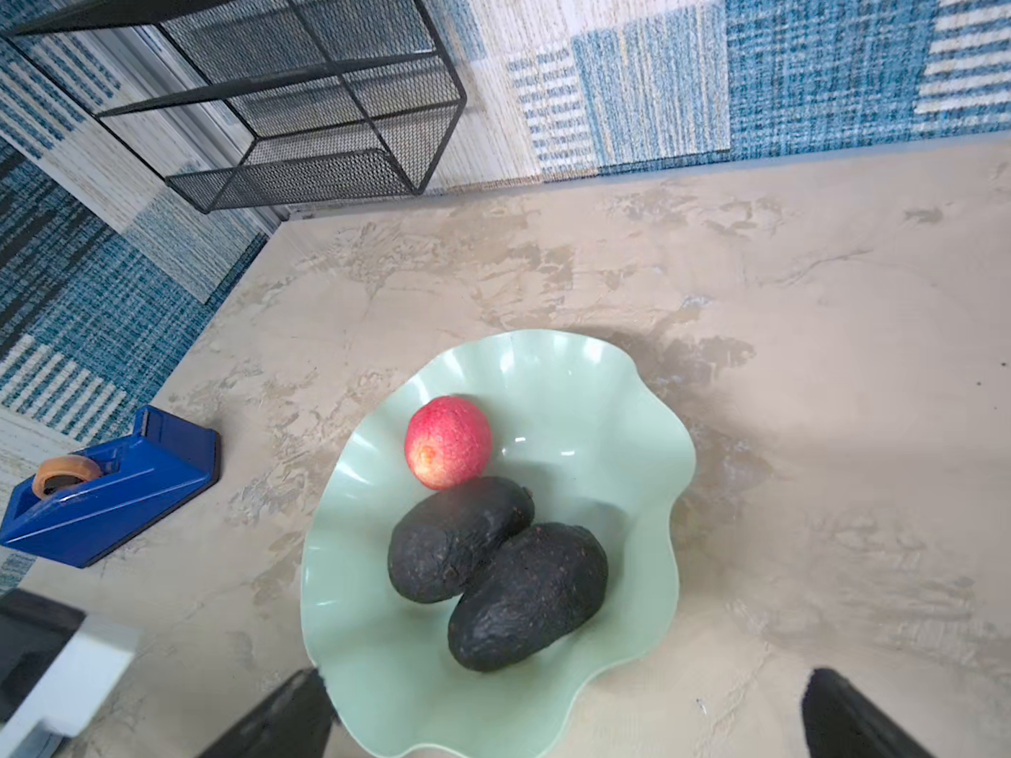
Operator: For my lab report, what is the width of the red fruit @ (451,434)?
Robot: 5.3 centimetres
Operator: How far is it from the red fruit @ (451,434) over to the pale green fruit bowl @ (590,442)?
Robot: 8.7 centimetres
